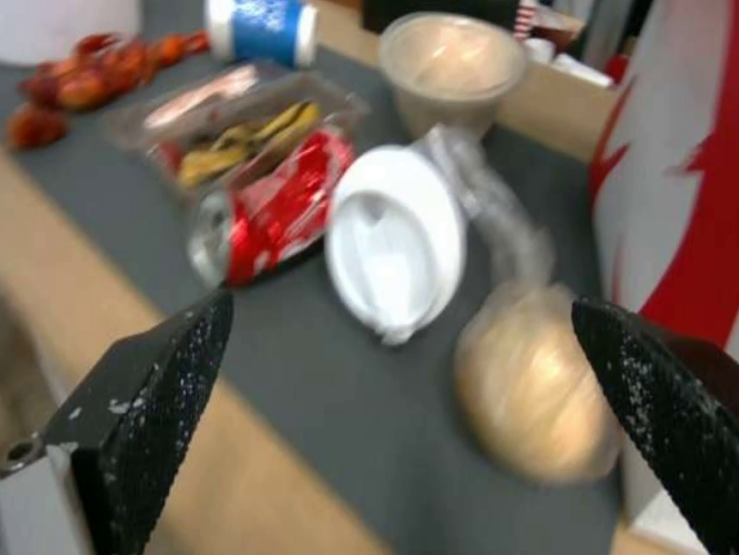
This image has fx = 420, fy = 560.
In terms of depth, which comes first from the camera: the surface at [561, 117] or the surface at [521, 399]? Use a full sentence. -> Of the surface at [561, 117] and the surface at [521, 399], nearest the camera position is the surface at [521, 399].
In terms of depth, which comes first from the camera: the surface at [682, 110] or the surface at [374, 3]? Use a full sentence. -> Of the surface at [682, 110] and the surface at [374, 3], nearest the camera position is the surface at [682, 110].
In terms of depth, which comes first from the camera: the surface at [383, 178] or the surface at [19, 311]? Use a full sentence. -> Of the surface at [383, 178] and the surface at [19, 311], nearest the camera position is the surface at [383, 178].
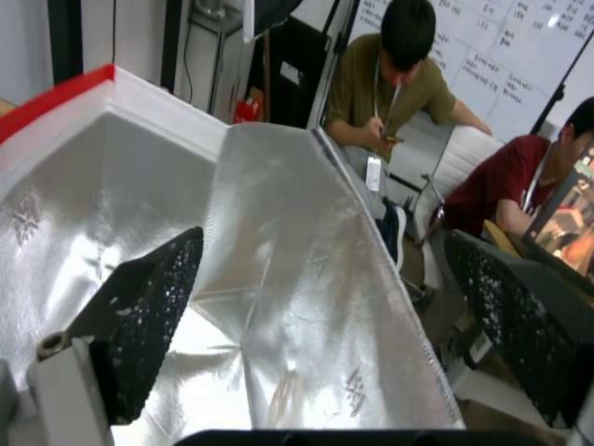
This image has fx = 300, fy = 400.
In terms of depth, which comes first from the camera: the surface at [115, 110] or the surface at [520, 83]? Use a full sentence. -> Of the surface at [115, 110] and the surface at [520, 83], nearest the camera position is the surface at [115, 110].
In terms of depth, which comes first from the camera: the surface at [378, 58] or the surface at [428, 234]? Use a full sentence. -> Of the surface at [378, 58] and the surface at [428, 234], nearest the camera position is the surface at [378, 58].
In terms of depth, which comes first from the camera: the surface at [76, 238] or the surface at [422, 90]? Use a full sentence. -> Of the surface at [76, 238] and the surface at [422, 90], nearest the camera position is the surface at [76, 238].
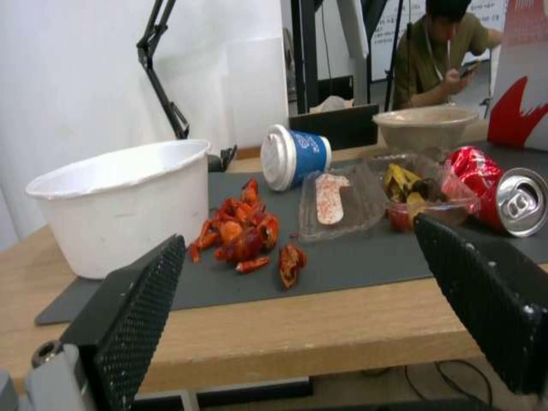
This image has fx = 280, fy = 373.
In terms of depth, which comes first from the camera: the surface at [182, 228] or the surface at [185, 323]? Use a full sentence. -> Of the surface at [182, 228] and the surface at [185, 323], nearest the camera position is the surface at [185, 323].
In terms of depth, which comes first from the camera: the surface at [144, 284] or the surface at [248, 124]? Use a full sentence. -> Of the surface at [144, 284] and the surface at [248, 124], nearest the camera position is the surface at [144, 284].
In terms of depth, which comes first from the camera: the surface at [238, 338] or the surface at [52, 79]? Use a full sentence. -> Of the surface at [238, 338] and the surface at [52, 79], nearest the camera position is the surface at [238, 338].
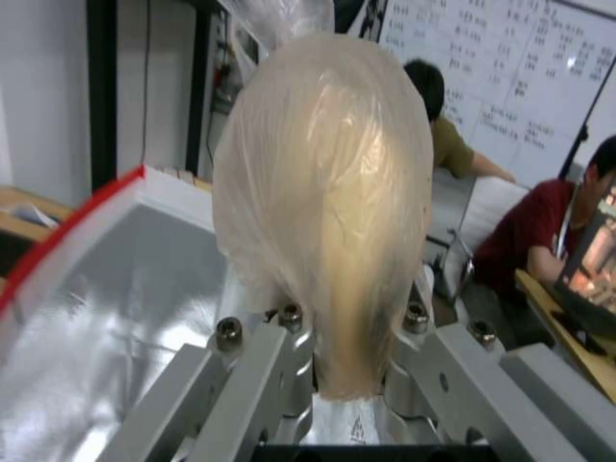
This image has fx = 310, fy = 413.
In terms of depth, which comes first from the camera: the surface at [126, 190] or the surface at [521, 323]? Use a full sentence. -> Of the surface at [126, 190] and the surface at [521, 323], nearest the camera position is the surface at [126, 190].
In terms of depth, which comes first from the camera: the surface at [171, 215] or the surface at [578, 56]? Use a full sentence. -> Of the surface at [171, 215] and the surface at [578, 56], nearest the camera position is the surface at [171, 215].
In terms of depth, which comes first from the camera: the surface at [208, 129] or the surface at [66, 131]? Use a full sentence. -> Of the surface at [208, 129] and the surface at [66, 131], nearest the camera position is the surface at [66, 131].
